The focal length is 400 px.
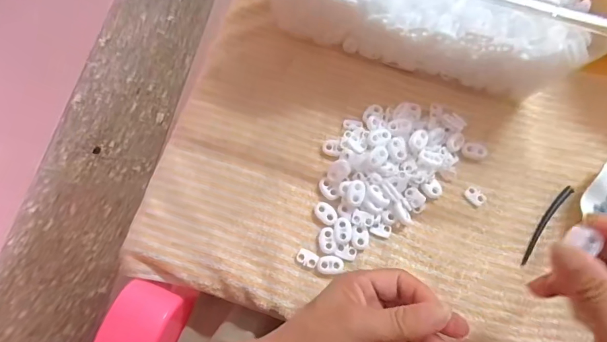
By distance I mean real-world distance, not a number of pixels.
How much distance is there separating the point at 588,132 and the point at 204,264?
380 mm

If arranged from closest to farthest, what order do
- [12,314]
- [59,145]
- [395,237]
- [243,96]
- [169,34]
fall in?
[395,237] → [243,96] → [12,314] → [59,145] → [169,34]

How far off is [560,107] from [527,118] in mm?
35

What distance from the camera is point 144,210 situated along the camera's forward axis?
1.176 feet

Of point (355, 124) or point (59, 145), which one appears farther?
point (59, 145)

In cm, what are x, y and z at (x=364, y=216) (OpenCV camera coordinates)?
(5.3, 3.9, 35.1)

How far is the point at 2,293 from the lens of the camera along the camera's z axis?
2.564ft

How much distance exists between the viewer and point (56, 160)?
0.889 meters

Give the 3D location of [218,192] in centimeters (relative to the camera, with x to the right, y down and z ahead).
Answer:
(-7.7, 2.0, 36.6)

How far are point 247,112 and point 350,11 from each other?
0.435ft

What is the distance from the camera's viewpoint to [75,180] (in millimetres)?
879

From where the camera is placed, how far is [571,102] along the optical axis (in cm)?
39.7

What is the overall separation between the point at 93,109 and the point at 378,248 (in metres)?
0.845

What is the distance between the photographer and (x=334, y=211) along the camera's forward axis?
0.359 metres

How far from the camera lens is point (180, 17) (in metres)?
1.035

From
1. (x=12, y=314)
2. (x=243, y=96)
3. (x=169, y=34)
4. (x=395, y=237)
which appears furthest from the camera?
(x=169, y=34)

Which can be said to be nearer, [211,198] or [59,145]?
[211,198]

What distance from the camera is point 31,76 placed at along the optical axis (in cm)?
77.8

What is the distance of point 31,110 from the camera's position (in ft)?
2.772

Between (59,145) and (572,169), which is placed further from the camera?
(59,145)

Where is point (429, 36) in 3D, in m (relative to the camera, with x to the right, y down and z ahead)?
(0.103, -0.110, 0.330)

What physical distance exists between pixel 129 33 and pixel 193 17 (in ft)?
0.544

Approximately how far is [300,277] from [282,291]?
19 millimetres
